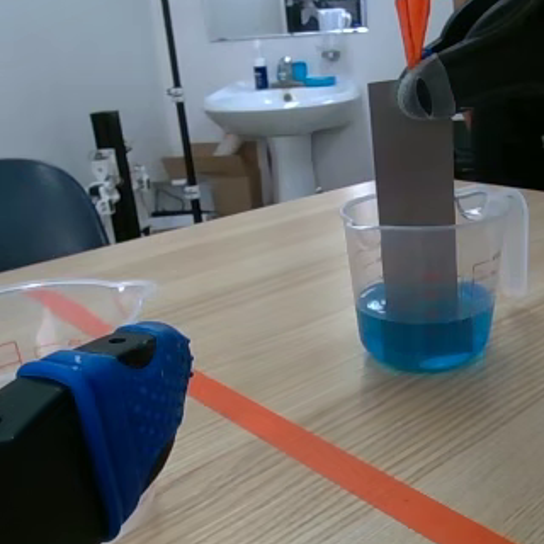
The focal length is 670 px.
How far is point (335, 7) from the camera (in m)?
2.663
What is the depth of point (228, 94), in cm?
254.7
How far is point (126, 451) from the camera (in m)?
0.102
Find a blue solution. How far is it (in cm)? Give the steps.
Position in the image: (439, 344)
Endpoints: (359, 327), (490, 327)
Size in pixels = 490 - 359 = 131 px
Real size: about 7.3 cm
Depth = focal length * real size / size in pixels = 670 * 7.3 / 131 = 37.3 cm
